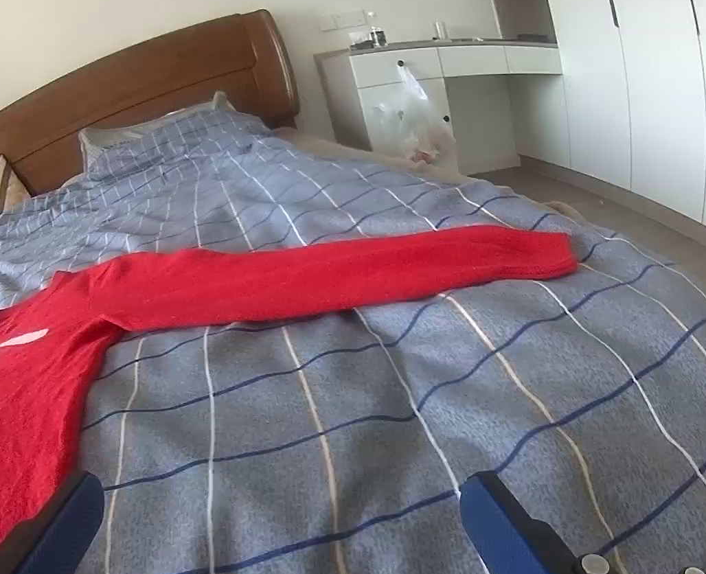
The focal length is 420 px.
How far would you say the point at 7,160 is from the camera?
1.406 meters

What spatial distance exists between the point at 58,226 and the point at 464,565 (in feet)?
3.941

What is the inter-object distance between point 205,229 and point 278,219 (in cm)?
9.7

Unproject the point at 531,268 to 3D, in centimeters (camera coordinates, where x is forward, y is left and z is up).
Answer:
(22.9, -10.3, 1.3)

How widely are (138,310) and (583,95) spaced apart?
2.233 metres

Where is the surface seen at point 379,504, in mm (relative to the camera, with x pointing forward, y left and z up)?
(137, -12, -77)

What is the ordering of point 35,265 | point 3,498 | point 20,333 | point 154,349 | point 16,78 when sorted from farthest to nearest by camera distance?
point 16,78, point 35,265, point 20,333, point 154,349, point 3,498

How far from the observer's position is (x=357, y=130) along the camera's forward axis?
1755 mm

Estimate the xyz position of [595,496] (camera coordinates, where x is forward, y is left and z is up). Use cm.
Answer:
(11.5, -8.7, -6.6)

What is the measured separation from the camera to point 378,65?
1553mm

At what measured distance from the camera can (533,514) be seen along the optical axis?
0.119m

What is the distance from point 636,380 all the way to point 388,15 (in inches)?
90.94

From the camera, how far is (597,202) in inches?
73.03

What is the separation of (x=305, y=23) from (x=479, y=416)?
2152 mm

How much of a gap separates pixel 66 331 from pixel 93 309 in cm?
3.7

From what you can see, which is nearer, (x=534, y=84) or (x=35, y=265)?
(x=35, y=265)

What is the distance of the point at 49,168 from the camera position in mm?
1495

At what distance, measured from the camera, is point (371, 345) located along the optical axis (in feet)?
0.749

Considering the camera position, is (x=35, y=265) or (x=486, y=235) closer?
(x=486, y=235)

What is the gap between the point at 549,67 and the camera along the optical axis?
178.7 centimetres

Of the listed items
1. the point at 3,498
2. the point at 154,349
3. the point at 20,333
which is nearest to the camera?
the point at 3,498

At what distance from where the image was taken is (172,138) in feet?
4.572

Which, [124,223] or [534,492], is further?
[124,223]
